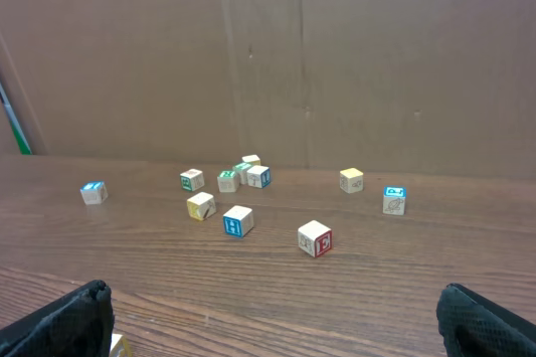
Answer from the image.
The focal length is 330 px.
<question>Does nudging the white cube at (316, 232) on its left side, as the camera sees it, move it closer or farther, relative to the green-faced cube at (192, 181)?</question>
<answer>farther</answer>
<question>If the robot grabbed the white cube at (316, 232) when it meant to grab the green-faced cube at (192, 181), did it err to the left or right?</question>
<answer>right</answer>
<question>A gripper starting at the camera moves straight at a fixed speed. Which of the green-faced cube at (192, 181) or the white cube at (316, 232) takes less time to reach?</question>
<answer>the white cube</answer>
